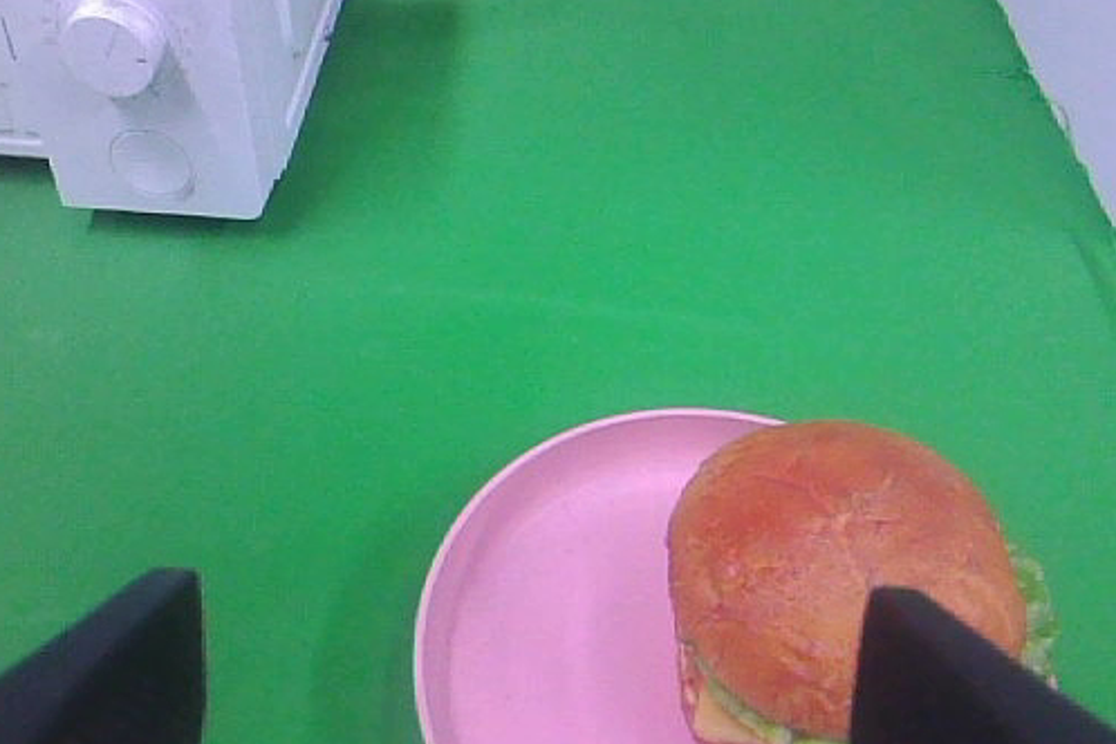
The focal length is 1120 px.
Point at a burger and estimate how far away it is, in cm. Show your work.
Pixel: (834, 583)
Opposite edges: (687, 714), (980, 492)
Size in the image = √((980 − 687)² + (714 − 492)²) = 368 px
True size ≈ 11.1 cm
Depth = focal length × true size ÷ size in the image = 1120 × 11.1 ÷ 368 = 33.8 cm
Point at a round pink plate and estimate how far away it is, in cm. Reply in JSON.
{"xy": [565, 720], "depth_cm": 36.9}
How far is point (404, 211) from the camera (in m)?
0.561
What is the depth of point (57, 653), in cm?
9.0
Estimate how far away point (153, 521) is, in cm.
42.2
